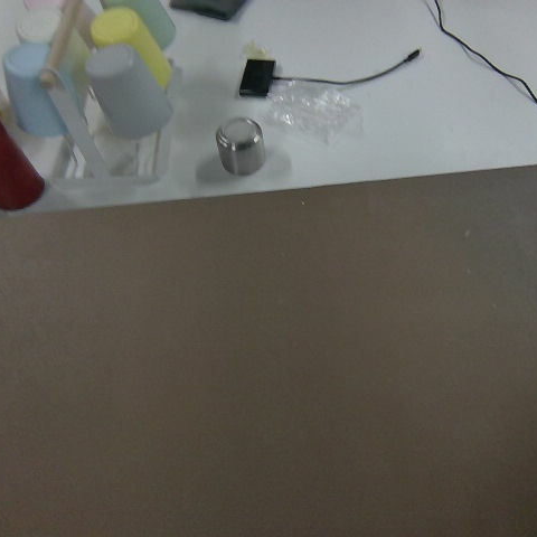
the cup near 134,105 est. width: 6.6 cm
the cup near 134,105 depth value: 59.0 cm
